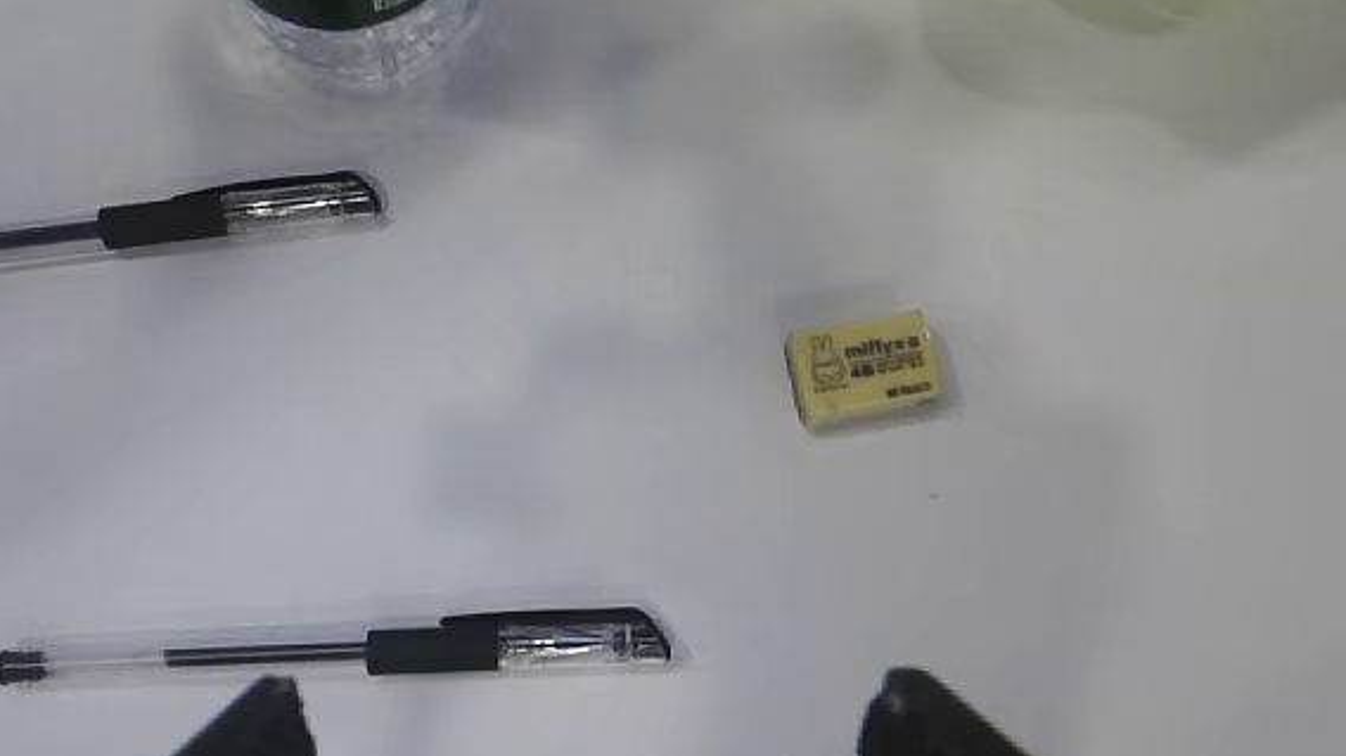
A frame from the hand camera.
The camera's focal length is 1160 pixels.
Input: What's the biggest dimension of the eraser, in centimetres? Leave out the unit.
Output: 3.5
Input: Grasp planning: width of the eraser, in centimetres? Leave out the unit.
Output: 2.4
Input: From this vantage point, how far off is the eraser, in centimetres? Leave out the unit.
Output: 27.2
